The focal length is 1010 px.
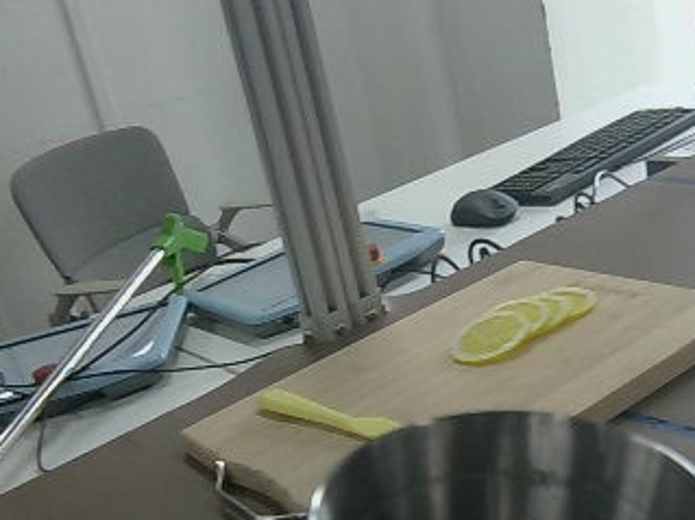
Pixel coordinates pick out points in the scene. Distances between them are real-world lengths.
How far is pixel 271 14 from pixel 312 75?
4.9 centimetres

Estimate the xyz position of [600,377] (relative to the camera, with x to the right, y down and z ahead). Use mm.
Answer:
(152, 71, 598)

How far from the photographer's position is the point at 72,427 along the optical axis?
0.791m

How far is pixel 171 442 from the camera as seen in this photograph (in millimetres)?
672

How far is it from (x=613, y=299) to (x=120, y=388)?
1.347 feet

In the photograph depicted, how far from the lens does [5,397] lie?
1004 mm

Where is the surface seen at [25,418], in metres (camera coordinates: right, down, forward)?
(-0.252, 0.125, 0.815)

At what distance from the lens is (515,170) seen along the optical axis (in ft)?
4.257

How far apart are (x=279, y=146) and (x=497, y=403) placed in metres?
0.240

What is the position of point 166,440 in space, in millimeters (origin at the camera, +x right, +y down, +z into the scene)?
(-119, 120, 677)

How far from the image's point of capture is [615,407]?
23.01 inches

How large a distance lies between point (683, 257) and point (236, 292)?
0.418 meters

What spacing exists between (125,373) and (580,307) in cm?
38.7

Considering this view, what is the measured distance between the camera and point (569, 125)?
1.470 metres

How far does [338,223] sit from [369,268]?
0.150 feet

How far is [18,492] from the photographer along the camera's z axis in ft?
2.192

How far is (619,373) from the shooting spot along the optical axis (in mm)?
597

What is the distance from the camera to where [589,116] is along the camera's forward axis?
1.468 meters
